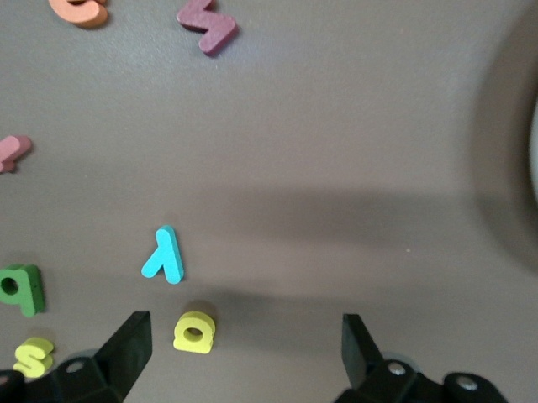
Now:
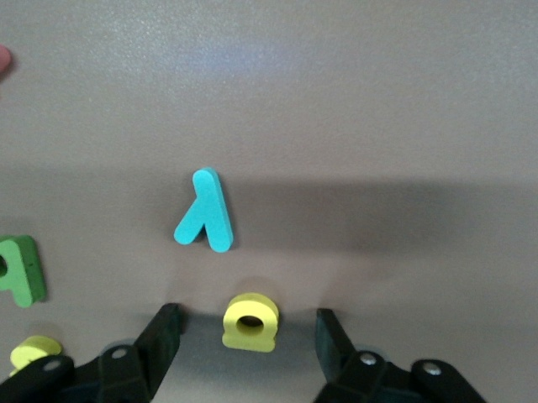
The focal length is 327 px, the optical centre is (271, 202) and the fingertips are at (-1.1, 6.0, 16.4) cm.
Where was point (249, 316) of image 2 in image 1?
[192, 328]
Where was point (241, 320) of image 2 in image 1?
[187, 330]
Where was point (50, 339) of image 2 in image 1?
[46, 340]
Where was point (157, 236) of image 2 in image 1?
[129, 269]
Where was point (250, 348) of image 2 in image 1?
[192, 350]
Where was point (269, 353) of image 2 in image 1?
[207, 354]
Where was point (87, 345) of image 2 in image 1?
[73, 346]
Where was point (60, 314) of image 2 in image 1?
[55, 322]
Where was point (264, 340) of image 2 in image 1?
[203, 345]
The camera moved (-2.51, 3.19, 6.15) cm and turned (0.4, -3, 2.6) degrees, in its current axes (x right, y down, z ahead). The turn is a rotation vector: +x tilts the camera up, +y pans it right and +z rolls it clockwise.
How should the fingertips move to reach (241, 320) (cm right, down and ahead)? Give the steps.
Same point in image 1: (187, 330)
Lens distortion: small
Without the rotation = (187, 330) rotated by (-0.4, 3, -2.6) degrees = (211, 334)
Shift in x = 211 - 241 = -30 px
Pixels from centre = 211 - 271 = -60 px
Depth = (focal length × move right - pixels from centre × move ahead) / shift = (327 × (-2.51) - (-60) × 6.15) / (-30) = (-820.77 - (-369)) / (-30) = -451.77 / (-30) = 15.1 cm
Right of the camera = (x - centre x) × depth / focal length = (241 - 271) × 15.1 / 327 = -1.4 cm
Down from the camera = (y - centre y) × depth / focal length = (320 - 202) × 15.1 / 327 = 5.4 cm
From the fingertips = (right, down, depth) - fingertips = (-1.4, 5.4, 15.1) - (-1.1, 6.0, 16.4) = (-0.3, -0.6, -1.3) cm
Between the fingers? yes
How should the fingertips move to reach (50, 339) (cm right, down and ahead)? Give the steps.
Same point in image 1: (46, 340)
Lens distortion: small, but there's too little parallax to triangulate reliably
Depth ≈ 15.9 cm
Right of the camera ≈ -10.9 cm
Down from the camera ≈ 6.8 cm
From the fingertips = (right, down, depth) - fingertips = (-10.9, 6.8, 15.9) - (-1.1, 6.0, 16.4) = (-9.8, 0.8, -0.5) cm
Between the fingers? no
